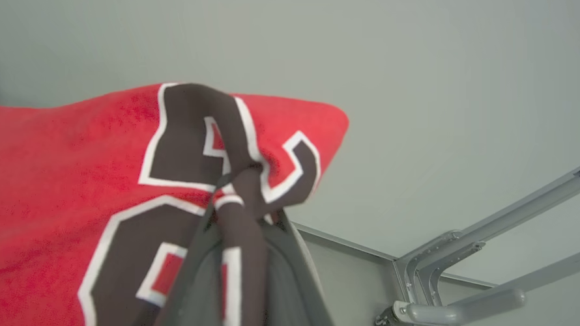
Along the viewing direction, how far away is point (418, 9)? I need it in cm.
I'd say 38.5 cm.
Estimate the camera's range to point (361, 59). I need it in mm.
Its depth is about 414 mm.
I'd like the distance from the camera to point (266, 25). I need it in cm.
I'd estimate 37.3 cm.
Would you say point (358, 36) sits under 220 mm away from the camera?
no
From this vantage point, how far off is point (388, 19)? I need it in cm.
The camera is 38.5 cm from point (388, 19).
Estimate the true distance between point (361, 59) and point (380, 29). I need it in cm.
The distance is about 4.0 cm.
